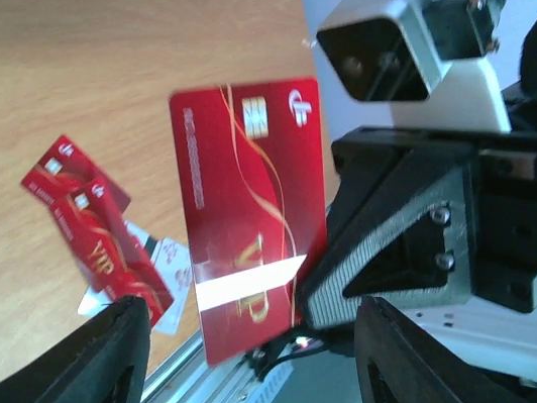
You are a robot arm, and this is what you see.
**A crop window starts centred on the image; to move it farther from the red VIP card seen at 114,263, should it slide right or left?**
right

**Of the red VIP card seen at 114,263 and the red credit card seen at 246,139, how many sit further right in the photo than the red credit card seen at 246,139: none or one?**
none

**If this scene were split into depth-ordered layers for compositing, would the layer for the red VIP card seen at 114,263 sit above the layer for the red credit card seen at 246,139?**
no

